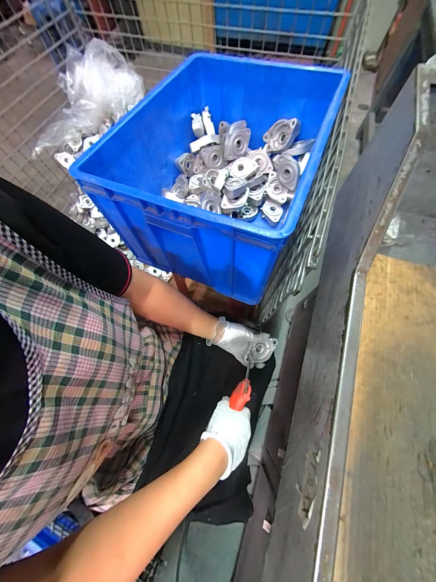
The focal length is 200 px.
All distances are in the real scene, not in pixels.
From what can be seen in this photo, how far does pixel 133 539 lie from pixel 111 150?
0.619 meters

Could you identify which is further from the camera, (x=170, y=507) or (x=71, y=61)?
(x=71, y=61)

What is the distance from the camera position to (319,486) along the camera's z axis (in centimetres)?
22.1

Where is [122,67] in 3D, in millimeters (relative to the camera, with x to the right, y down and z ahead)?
(-430, -1005, 913)

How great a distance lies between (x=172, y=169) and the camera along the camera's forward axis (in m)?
0.643

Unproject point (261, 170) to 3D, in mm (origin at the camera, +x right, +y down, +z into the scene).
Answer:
(139, -380, 645)

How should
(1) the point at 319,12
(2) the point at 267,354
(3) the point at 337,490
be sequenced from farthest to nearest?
(1) the point at 319,12, (2) the point at 267,354, (3) the point at 337,490

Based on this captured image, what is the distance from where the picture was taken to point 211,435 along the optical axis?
12.37 inches

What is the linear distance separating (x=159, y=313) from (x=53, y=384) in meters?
0.242

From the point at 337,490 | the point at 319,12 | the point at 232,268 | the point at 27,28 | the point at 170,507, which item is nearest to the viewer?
the point at 337,490

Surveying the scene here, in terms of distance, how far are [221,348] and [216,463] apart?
0.850 feet

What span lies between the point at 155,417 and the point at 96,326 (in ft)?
0.862

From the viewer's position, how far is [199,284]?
110.5cm

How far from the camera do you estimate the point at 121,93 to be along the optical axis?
36.43 inches

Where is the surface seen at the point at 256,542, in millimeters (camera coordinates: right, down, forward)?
(129, 847, 685)

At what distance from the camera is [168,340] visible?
0.481m

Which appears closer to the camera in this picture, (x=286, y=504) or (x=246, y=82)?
(x=286, y=504)

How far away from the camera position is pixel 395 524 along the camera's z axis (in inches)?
8.25

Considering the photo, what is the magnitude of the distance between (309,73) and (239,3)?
54.0 cm

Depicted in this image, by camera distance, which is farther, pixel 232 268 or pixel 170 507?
pixel 232 268

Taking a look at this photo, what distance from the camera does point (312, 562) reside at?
19.6 centimetres

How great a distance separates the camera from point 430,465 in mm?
228

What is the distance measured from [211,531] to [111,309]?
113.6 centimetres
